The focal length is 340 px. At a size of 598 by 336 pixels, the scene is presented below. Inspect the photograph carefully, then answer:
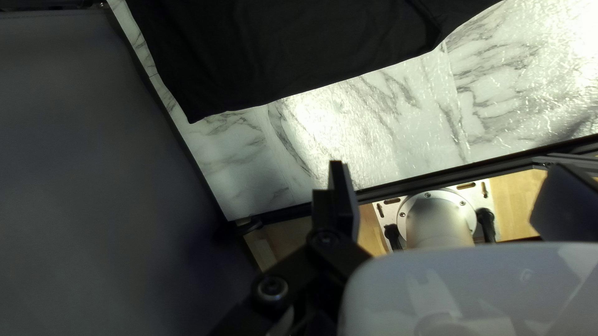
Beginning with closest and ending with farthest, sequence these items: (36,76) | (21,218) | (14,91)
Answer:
(21,218) < (14,91) < (36,76)

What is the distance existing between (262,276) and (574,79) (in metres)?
0.527

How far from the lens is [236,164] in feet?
2.051

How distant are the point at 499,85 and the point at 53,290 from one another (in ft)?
2.070

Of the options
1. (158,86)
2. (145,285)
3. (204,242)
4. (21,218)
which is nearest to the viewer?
(21,218)

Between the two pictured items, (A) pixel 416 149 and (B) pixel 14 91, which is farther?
(A) pixel 416 149

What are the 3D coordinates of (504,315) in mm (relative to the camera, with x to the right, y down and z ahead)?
(38, 26, 62)

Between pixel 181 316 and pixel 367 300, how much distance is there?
1.890 feet

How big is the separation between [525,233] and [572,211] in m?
0.518

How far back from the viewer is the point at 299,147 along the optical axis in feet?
1.902

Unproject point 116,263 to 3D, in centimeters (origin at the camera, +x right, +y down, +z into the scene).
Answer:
(-26.4, 12.6, 48.3)

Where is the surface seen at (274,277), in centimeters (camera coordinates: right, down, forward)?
(-0.7, 2.8, 9.4)

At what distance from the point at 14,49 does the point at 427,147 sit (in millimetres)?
587

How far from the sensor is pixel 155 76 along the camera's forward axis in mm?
582

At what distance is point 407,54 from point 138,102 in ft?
1.484

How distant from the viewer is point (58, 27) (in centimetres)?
49.1

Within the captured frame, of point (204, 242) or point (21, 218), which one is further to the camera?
point (204, 242)

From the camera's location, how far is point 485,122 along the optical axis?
0.489 metres

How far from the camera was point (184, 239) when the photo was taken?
610 millimetres

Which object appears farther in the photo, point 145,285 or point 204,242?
point 204,242

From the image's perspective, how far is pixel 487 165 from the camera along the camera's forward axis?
0.515 m

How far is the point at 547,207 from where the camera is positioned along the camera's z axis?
0.139 metres

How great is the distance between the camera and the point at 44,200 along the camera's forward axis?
1.376 feet
